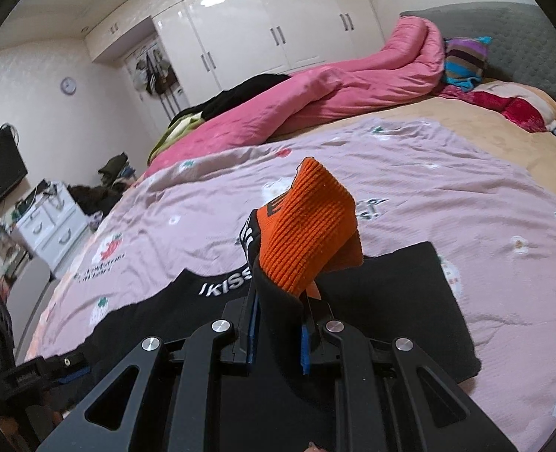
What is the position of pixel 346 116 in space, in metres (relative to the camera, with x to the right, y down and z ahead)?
(0.268, -0.426, 0.786)

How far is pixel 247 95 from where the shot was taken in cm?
88.3

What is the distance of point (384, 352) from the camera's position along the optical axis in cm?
6.5

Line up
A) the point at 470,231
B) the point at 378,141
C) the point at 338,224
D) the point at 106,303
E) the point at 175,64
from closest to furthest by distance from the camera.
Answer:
the point at 338,224
the point at 470,231
the point at 106,303
the point at 378,141
the point at 175,64

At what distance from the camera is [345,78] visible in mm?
795

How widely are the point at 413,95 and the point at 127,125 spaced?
318.8 cm

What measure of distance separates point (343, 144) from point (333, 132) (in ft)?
0.403

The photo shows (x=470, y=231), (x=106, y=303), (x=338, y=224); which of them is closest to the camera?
(x=338, y=224)

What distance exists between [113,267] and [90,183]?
2024 millimetres

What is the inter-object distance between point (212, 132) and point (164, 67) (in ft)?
8.713

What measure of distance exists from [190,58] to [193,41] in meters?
0.215

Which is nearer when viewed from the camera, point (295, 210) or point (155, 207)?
point (295, 210)

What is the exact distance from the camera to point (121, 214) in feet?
2.197

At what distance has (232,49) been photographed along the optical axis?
1.881m

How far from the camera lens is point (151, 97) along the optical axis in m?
2.535

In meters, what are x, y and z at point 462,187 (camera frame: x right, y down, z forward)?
(0.300, -0.062, 0.279)

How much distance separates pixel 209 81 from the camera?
6.848 ft

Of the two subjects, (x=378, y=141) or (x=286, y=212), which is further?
(x=378, y=141)

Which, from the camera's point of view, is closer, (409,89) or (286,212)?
(286,212)

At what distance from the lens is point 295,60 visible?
200.3cm

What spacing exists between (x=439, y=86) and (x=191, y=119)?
130.2 cm

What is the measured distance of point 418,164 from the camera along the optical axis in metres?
0.380

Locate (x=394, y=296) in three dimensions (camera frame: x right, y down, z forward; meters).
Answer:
(0.091, 0.055, 0.156)
